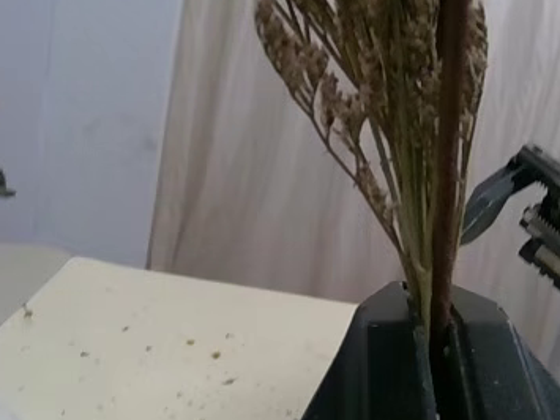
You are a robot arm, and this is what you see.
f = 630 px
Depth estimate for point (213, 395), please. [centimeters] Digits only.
48.1
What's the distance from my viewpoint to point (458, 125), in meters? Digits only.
0.075
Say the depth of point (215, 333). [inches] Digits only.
23.3
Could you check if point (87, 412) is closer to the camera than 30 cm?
No.
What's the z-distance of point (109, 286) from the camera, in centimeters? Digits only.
66.4
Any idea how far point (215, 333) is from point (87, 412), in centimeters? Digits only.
17.5
